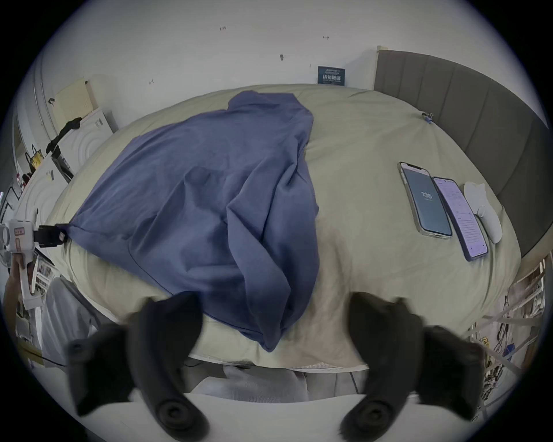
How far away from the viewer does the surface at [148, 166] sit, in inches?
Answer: 11.1 in.
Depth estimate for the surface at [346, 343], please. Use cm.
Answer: 10.6 cm.
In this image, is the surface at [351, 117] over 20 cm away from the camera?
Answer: Yes.
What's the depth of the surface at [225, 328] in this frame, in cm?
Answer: 12.9 cm.
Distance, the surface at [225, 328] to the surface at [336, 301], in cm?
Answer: 10.5 cm.
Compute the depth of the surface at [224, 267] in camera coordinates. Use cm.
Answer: 18.3 cm.
